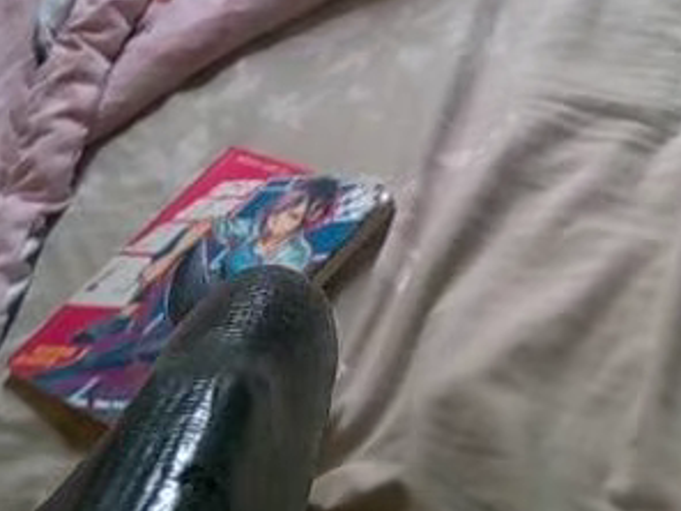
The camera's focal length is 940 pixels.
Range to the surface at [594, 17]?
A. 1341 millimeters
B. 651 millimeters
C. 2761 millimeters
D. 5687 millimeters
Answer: B.
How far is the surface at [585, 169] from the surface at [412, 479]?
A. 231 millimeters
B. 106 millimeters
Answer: A.
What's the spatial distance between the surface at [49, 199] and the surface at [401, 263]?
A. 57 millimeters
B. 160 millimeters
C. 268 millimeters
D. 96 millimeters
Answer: C.
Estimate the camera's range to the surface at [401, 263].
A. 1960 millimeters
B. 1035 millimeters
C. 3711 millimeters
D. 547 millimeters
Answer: D.
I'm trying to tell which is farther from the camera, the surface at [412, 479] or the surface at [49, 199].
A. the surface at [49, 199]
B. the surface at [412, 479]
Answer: A.
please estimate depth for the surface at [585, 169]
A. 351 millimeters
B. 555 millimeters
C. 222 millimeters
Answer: B.
